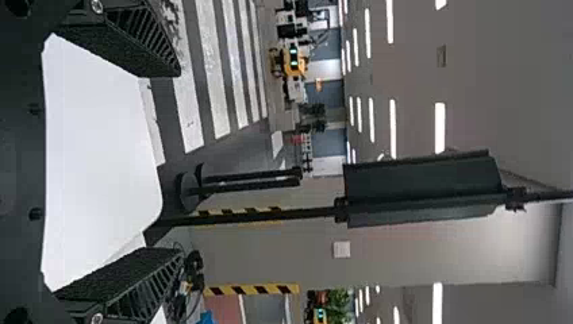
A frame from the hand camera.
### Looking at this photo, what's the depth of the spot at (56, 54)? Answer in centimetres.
34.9

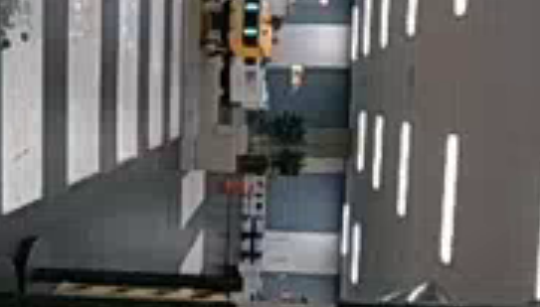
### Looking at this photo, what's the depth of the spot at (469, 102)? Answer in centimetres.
595.8

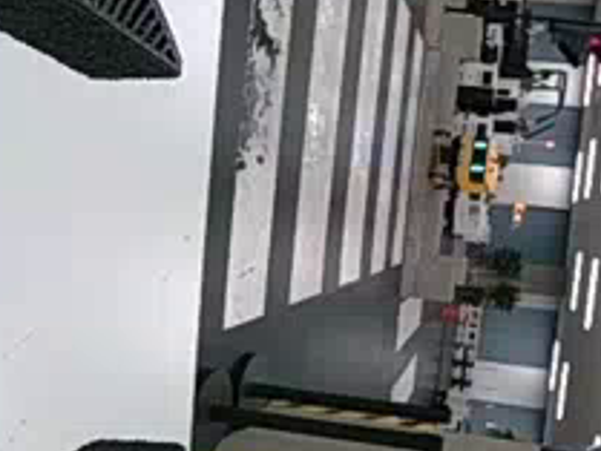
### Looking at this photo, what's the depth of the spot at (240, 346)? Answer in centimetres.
266.0

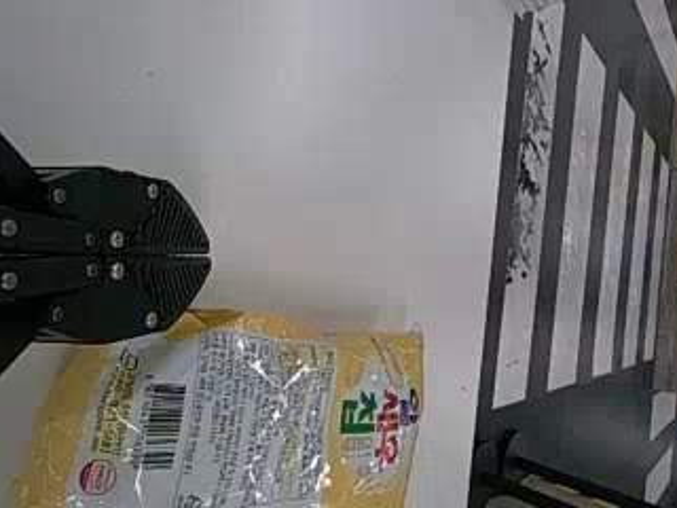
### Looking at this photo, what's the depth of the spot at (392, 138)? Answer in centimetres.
36.1

